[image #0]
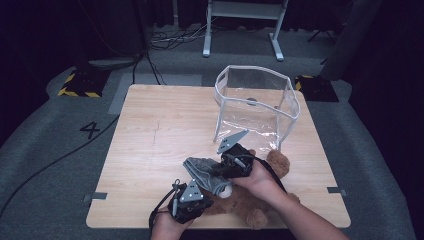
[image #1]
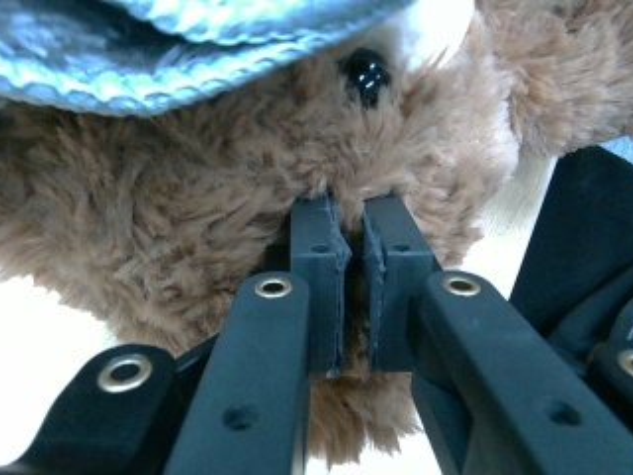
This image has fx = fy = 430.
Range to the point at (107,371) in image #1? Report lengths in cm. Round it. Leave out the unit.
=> 6
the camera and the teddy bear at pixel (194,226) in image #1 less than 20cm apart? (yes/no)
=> yes
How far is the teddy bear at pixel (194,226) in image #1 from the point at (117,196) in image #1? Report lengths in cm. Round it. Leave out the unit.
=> 2
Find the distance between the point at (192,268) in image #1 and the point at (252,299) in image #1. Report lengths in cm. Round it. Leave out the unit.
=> 4
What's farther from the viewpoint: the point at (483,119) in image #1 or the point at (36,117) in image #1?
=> point at (483,119) in image #1
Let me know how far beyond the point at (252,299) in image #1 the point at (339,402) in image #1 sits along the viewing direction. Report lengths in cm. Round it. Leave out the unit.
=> 3
